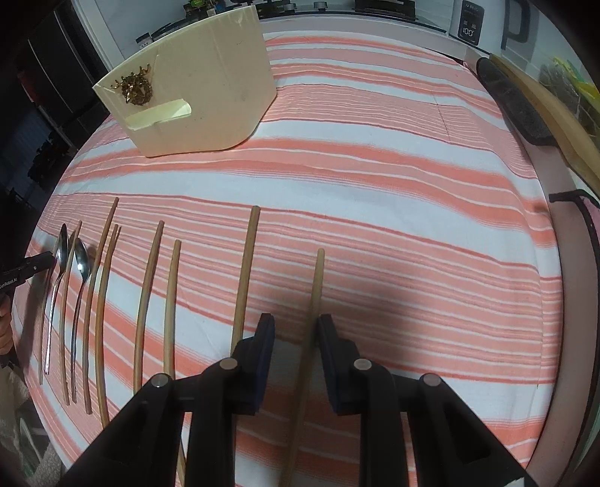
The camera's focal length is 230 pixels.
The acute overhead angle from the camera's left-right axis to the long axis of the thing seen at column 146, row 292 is 85°.
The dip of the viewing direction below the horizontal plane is 64°.
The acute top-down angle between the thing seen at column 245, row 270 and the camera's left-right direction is 85°.
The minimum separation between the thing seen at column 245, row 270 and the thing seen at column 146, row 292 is 0.07 m.
